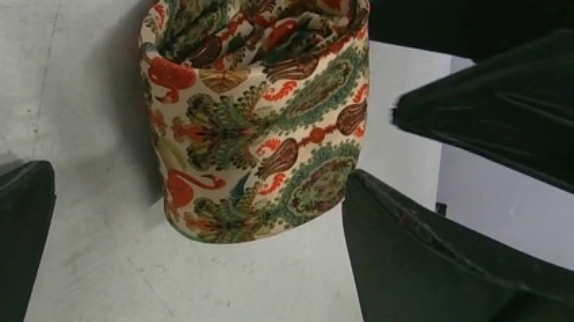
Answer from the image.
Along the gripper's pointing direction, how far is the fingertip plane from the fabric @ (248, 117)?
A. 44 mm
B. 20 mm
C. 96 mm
B. 20 mm
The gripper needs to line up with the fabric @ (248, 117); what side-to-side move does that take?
15 mm to the right.
